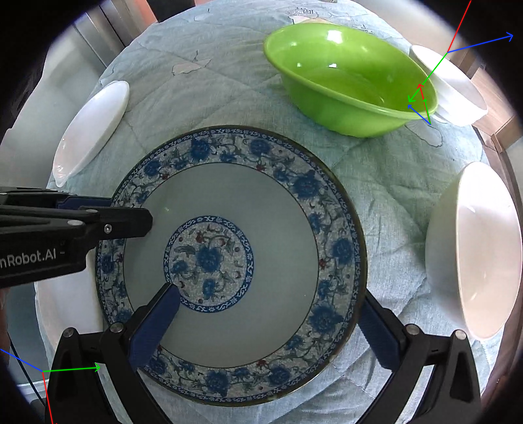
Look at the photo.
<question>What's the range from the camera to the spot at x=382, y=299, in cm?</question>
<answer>approximately 11.6 centimetres</answer>
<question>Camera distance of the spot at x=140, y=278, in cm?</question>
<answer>approximately 11.4 centimetres</answer>
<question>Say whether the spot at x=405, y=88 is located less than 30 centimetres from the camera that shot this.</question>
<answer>yes</answer>
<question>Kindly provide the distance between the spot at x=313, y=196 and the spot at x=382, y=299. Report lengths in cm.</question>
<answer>approximately 8.9 centimetres</answer>
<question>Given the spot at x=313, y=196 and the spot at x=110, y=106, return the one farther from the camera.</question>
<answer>the spot at x=110, y=106</answer>
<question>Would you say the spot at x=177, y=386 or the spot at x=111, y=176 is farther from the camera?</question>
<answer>the spot at x=111, y=176</answer>
